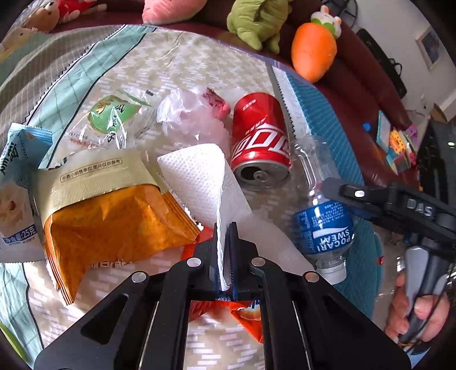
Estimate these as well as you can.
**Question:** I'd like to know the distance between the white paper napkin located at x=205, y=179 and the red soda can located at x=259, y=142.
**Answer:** 5.3 centimeters

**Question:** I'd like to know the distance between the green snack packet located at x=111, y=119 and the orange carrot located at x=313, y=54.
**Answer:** 84.6 centimeters

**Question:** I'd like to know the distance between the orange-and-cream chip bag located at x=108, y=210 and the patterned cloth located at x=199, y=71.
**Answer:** 24.3 centimeters

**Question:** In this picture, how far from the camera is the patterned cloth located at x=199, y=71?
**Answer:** 23.0 centimeters

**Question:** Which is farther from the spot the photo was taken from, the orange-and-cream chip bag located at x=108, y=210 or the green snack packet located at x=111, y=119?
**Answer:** The green snack packet

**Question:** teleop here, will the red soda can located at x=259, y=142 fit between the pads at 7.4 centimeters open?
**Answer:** Yes

